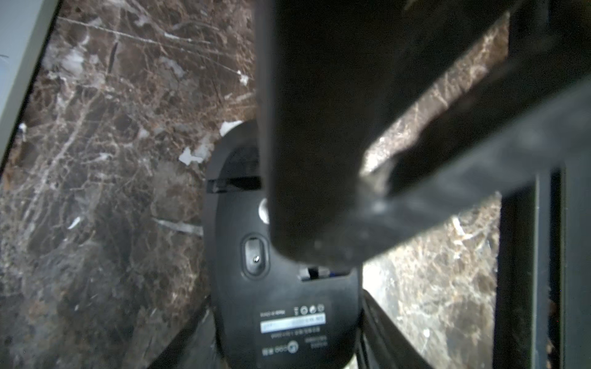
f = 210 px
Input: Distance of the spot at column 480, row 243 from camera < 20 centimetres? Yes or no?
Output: Yes.
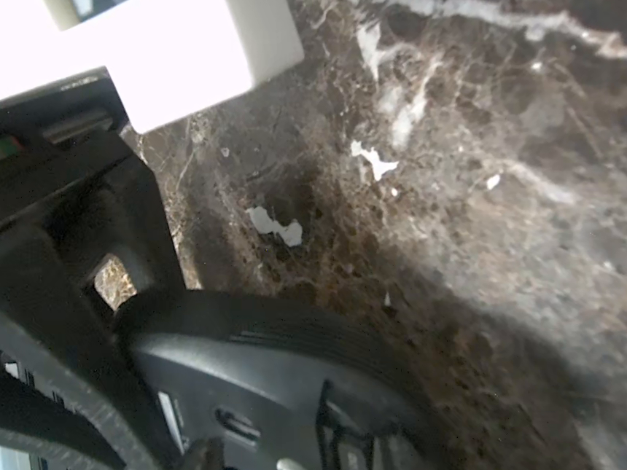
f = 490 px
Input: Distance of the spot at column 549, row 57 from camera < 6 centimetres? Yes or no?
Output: No.
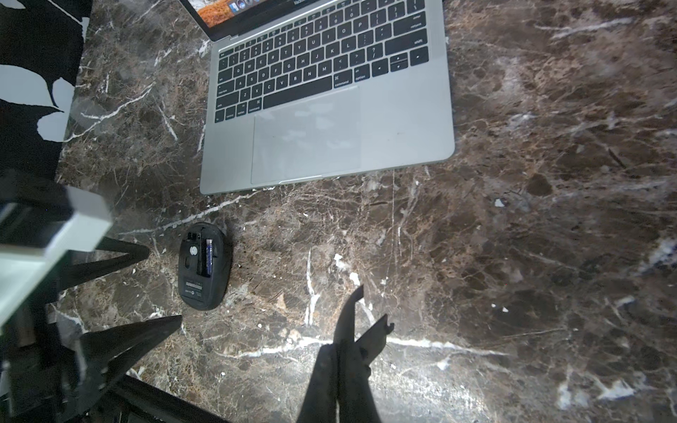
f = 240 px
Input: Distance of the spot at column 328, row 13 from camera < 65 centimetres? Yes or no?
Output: Yes.
